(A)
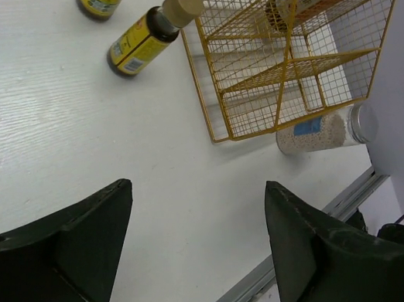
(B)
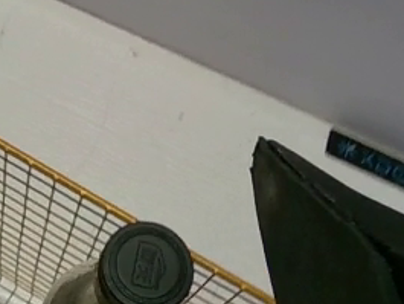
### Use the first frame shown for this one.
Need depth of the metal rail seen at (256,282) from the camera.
about 18.4 inches

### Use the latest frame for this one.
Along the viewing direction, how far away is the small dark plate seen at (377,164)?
about 24.4 inches

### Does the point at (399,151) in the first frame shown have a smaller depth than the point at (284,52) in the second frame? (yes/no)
no

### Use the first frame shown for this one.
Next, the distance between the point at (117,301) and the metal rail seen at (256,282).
about 8.7 inches

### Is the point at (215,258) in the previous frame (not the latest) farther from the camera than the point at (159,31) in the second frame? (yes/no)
no

